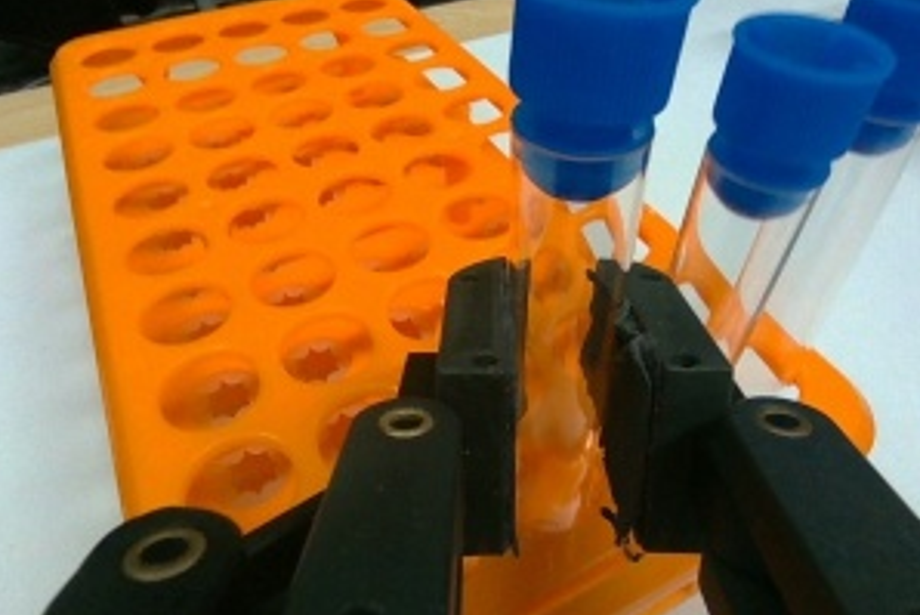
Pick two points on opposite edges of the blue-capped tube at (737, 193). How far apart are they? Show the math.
True size ≈ 3.1 cm
Edges: (689, 286), (827, 23)
Size in pixels = √((827 - 689)² + (286 - 23)²) = 297 px
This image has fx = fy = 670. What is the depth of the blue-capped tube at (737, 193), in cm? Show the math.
Distance = focal length · true size / size in pixels = 670 · 3.1 / 297 = 7.0 cm
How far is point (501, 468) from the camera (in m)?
0.078
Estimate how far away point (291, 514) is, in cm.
7.3
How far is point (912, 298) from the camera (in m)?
0.210
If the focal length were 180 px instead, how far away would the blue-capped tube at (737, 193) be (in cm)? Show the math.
Distance = focal length · true size / size in pixels = 180 · 3.1 / 297 = 1.9 cm
